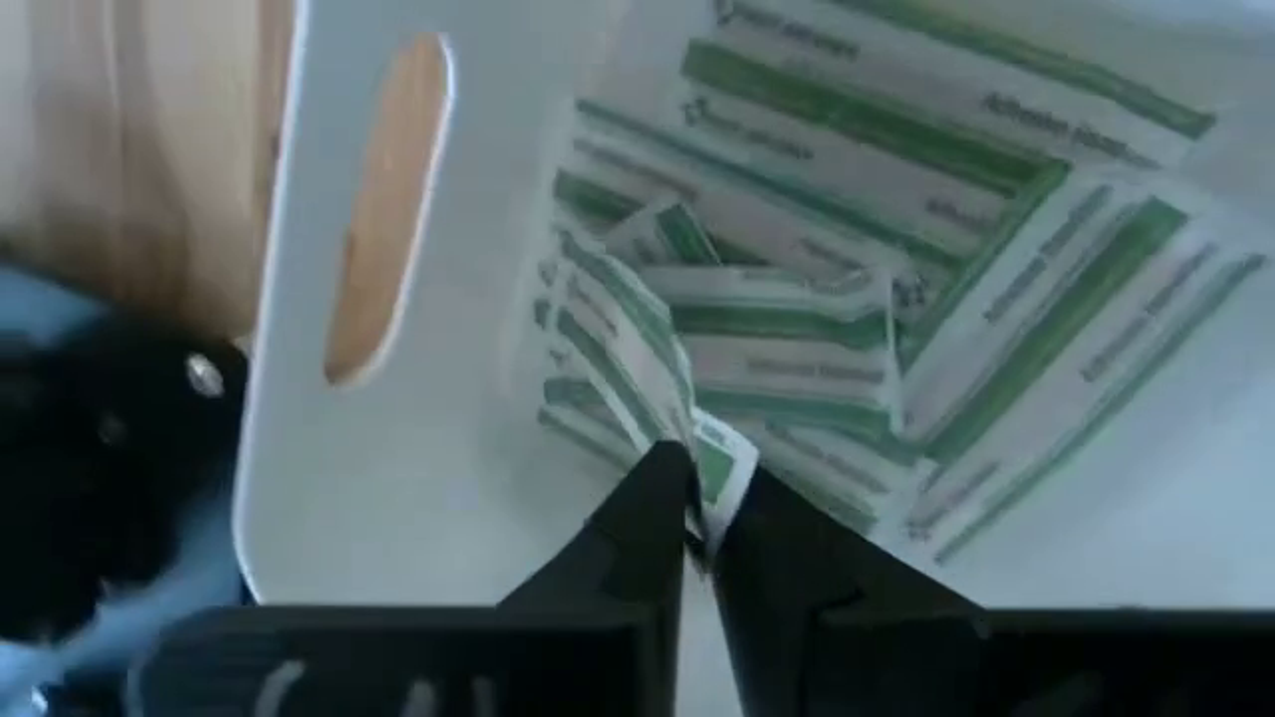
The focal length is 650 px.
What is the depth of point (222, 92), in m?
0.167
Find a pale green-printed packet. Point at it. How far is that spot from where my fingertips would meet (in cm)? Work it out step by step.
Where the fingertips would meet: pixel (701, 478), depth ≈ 11.0 cm
Pale green-printed packet: pixel (1152, 285), depth ≈ 12.6 cm
Ahead = object depth - fingertip depth = 12.6 - 11.0 = 1.6 cm
Right of the fingertips ≈ 9.1 cm
Down from the fingertips ≈ -3.5 cm
Straight-line distance = √(ahead² + right² + down²) = √(1.6² + 9.1² + (-3.5)²) = 9.9 cm
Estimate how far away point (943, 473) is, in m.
0.147
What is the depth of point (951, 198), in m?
0.130
